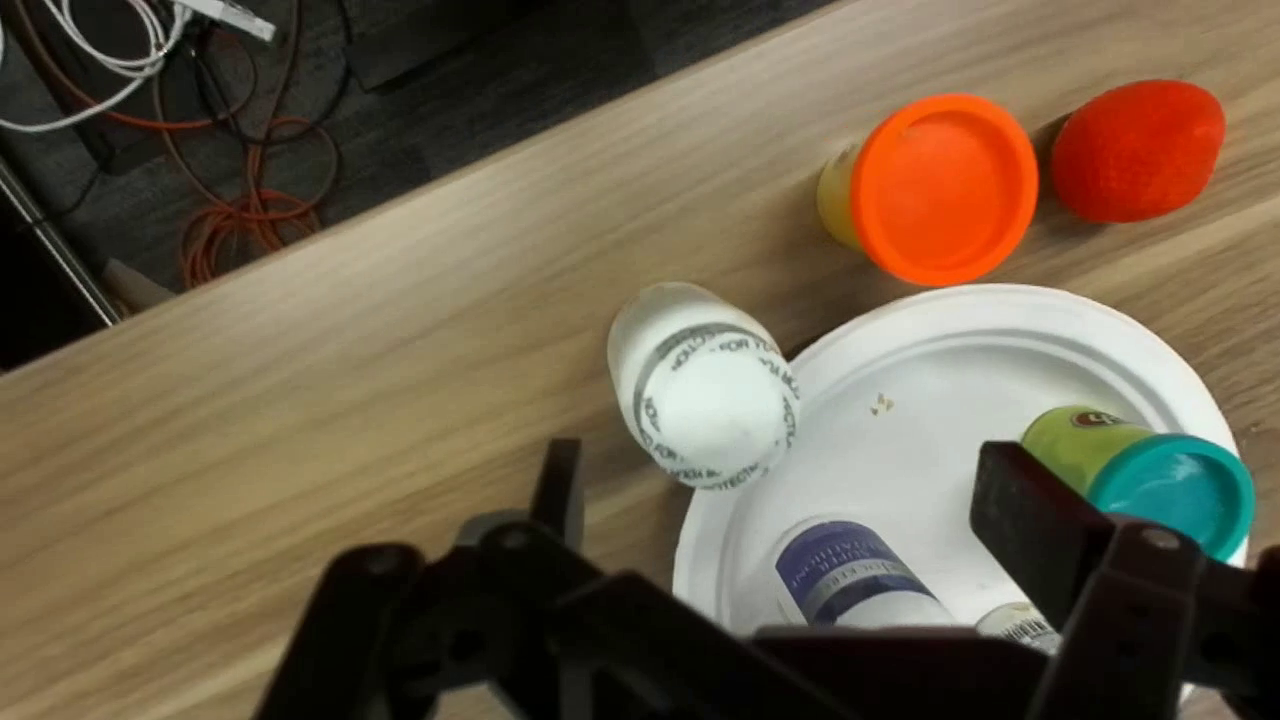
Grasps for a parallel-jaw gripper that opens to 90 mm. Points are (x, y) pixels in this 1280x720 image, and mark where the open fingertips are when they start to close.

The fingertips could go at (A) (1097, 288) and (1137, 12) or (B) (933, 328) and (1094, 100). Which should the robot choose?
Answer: A

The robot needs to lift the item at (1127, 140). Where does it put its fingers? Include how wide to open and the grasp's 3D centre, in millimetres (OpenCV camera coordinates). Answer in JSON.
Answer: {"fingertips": [[1102, 255], [1111, 51]], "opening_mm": 64, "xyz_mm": [151, -68, 239]}

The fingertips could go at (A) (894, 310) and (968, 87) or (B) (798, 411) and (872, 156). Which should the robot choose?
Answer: A

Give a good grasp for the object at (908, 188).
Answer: [[896, 309], [904, 72]]

